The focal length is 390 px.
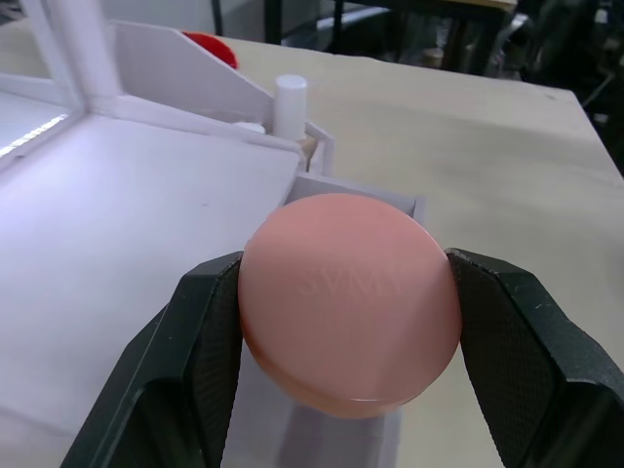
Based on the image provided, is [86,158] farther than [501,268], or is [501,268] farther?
[86,158]

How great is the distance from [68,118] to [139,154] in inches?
2.27

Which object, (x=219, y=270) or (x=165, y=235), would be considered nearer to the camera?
(x=219, y=270)

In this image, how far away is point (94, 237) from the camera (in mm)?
150

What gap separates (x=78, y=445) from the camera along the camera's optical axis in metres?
0.053

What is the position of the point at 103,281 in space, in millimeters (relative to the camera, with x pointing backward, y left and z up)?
(-134, 72, -17)

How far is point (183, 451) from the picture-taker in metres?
0.061

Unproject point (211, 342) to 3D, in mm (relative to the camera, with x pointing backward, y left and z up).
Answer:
(-67, 17, -19)

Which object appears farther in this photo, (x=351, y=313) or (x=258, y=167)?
(x=258, y=167)

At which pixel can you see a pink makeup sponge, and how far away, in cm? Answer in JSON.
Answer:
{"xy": [351, 303], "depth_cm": 8.2}

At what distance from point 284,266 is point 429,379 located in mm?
38

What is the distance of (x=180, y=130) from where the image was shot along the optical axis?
212 mm

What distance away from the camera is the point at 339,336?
79 millimetres

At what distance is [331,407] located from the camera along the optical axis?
76mm

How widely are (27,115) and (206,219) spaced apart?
0.135 metres

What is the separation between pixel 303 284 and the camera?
3.29 inches

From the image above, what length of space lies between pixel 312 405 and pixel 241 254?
1.45 inches

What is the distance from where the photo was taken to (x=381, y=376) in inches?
2.99
